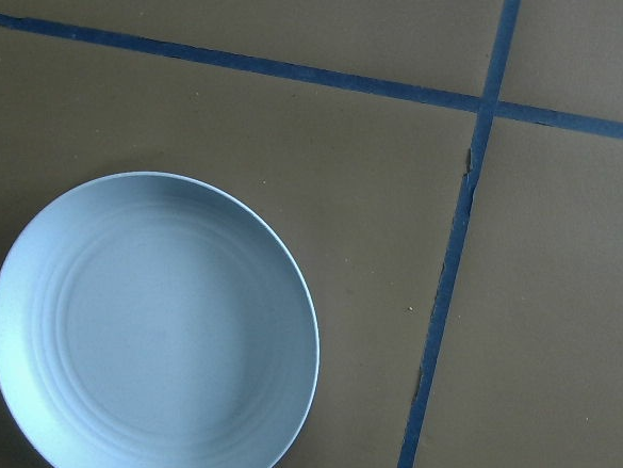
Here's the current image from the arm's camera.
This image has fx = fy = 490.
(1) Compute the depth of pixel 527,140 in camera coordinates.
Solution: 32 cm.
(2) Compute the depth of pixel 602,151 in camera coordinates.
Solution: 31 cm.
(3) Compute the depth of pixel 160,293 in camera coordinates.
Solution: 35 cm.
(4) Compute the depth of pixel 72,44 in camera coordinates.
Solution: 35 cm.
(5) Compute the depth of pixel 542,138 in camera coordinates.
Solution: 31 cm.
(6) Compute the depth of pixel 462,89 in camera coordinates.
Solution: 32 cm.
